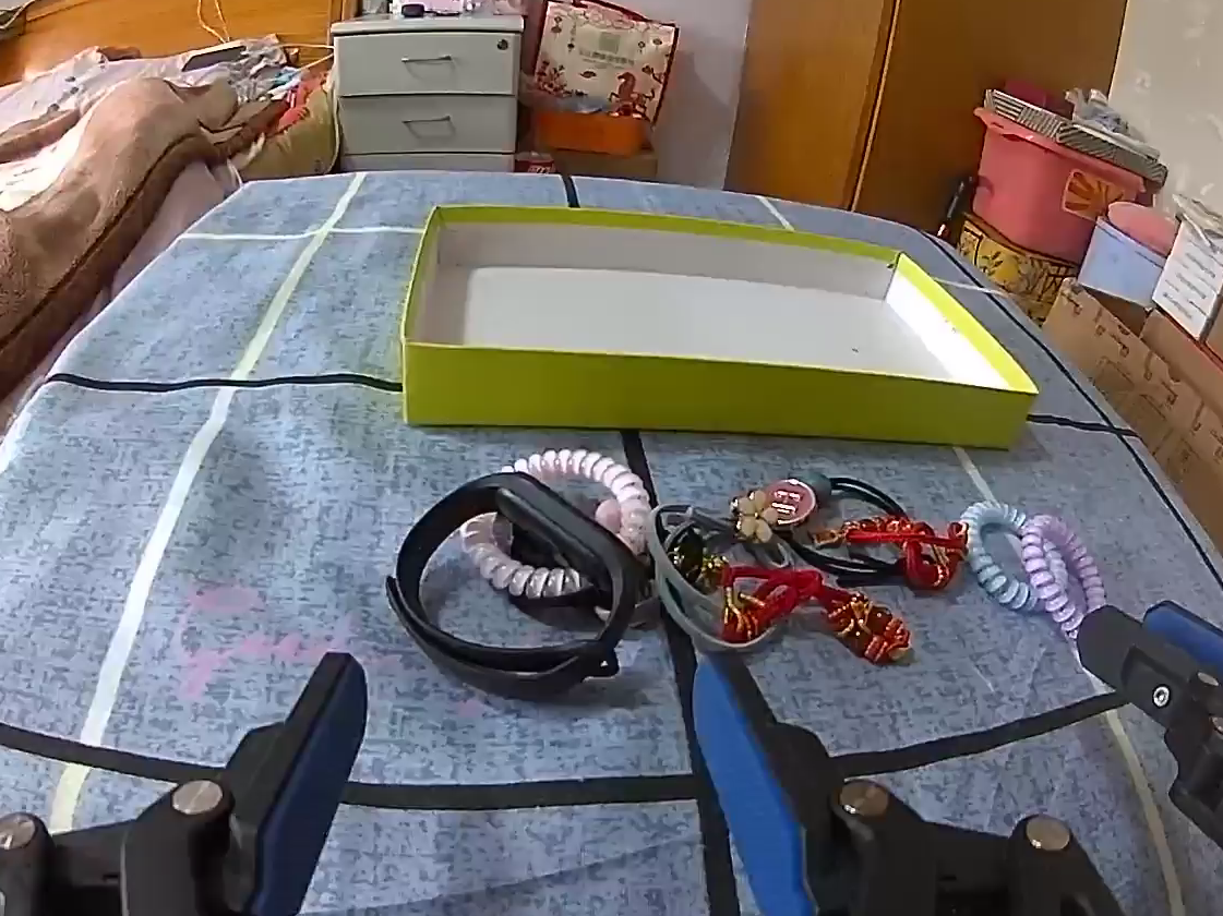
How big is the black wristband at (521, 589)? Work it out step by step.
Real size ~ 5.3 cm
Edge pixels: (456, 678), (579, 511)
Size in pixels = sqrt((579 - 456)**2 + (678 - 511)**2) = 207 px
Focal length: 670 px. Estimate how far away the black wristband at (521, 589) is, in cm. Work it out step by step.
Distance from the camera = focal length * real size / size in pixels = 670 * 5.3 / 207 = 17.2 cm
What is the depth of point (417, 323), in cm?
26.0
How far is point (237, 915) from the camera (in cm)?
5.8
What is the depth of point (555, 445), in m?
0.238
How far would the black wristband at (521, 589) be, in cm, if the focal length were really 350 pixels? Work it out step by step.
Distance from the camera = focal length * real size / size in pixels = 350 * 5.3 / 207 = 9.0 cm
